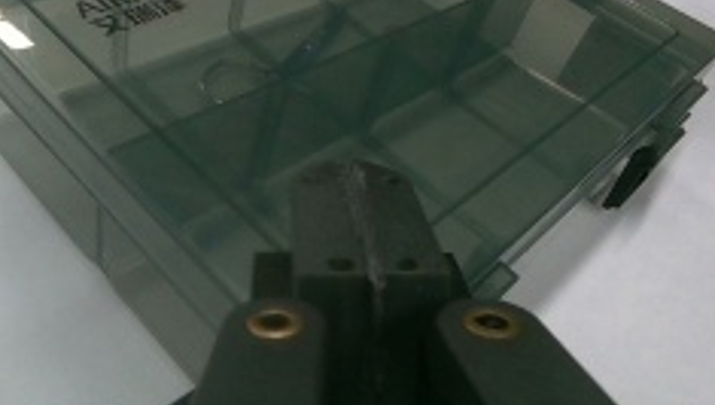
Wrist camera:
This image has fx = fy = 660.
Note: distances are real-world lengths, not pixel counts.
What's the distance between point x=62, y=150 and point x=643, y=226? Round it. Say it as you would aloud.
Eighteen centimetres
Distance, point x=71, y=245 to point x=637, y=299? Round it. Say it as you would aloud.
Sixteen centimetres
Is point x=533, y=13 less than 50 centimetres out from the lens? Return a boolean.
True
